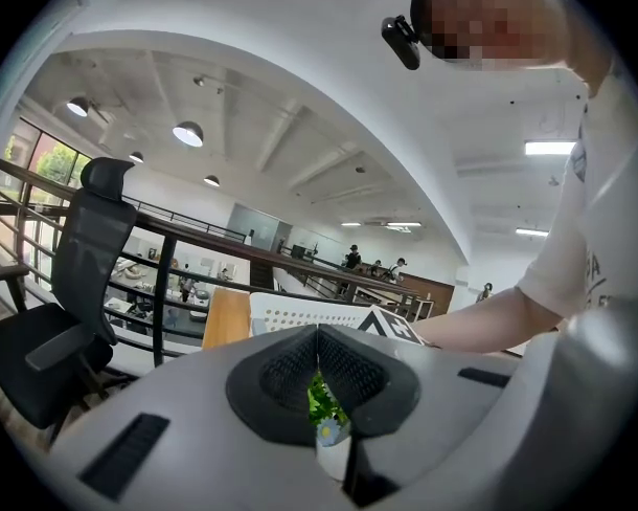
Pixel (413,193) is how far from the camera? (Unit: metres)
1.72 meters
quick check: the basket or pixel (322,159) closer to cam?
the basket
